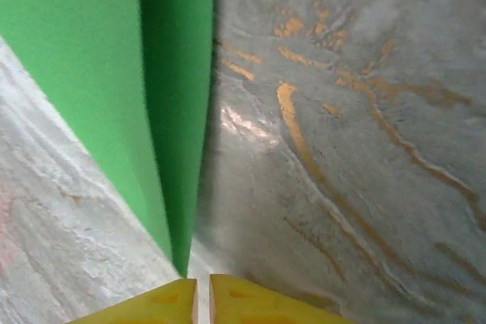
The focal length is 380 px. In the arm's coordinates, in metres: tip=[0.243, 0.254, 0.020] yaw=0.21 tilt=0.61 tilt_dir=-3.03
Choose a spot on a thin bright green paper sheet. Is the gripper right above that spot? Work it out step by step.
Thin bright green paper sheet: at (100, 6)
Where the gripper would land: (223, 273)
Offset right in the image ≈ -0.031 m
Offset up in the image ≈ 0.068 m
Image right, in the arm's axes = (cos(yaw), sin(yaw)) = (cos(0.21), sin(0.21)) = (0.978, 0.208)
Image up, in the arm's axes = (-sin(yaw), cos(yaw)) = (-0.208, 0.978)
Move = offset right × image right + offset up × image up = -0.031 × (0.978, 0.208) + 0.068 × (-0.208, 0.978) = (-0.044, 0.060) m
Goal = tip + move = (0.243, 0.254) + (-0.044, 0.060) = (0.199, 0.314) m
Distance to move = √((-0.044)² + 0.060²) = 0.074 m
Lined up (within 0.02 m)? 0.074 ≥ 0.02, so no
